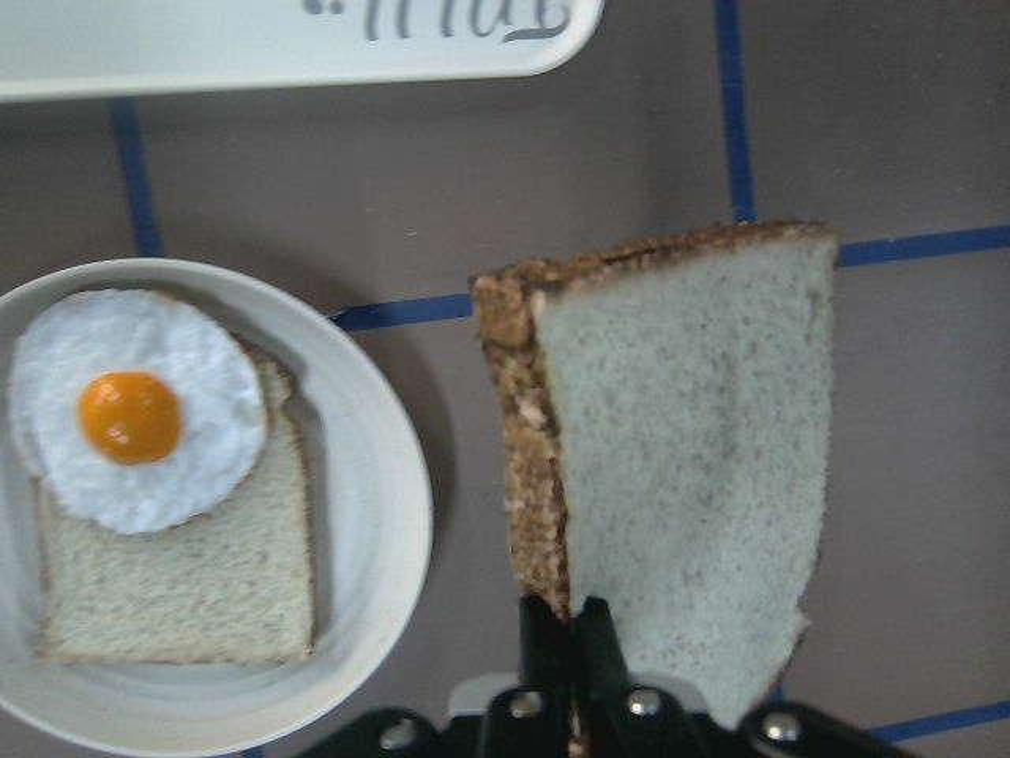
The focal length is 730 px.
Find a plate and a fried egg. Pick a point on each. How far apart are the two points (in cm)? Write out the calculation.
Plate: pixel (134, 709), depth ≈ 29.8 cm
Fried egg: pixel (138, 417), depth ≈ 26.5 cm
Difference in the image plane ≈ 12.2 cm
Depth difference = 29.8 − 26.5 = 3.3 cm
Total distance = √(difference in the image plane² + depth difference²) = √(12.2² + 3.3²) = 12.6 cm
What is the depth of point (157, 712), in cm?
30.0
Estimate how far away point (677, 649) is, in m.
0.178
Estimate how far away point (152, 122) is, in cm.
28.0
